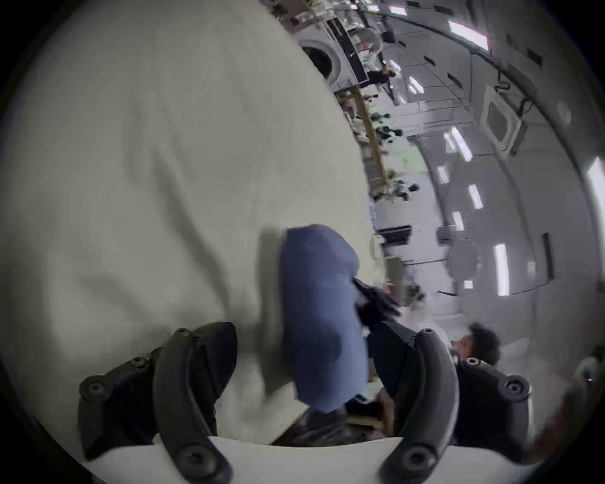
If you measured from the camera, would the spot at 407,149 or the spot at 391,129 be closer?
the spot at 391,129
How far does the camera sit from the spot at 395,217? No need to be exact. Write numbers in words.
fifteen feet
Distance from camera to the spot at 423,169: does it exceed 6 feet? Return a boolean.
true
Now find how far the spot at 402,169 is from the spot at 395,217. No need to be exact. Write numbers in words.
five feet
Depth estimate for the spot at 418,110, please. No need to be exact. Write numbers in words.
fourteen feet
